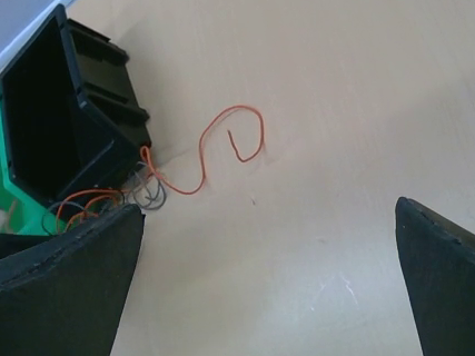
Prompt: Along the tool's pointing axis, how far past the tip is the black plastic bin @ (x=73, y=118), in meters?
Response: 0.278 m

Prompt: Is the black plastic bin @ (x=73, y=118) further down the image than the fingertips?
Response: no

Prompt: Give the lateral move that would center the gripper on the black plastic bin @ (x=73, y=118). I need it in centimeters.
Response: left: 23.4 cm

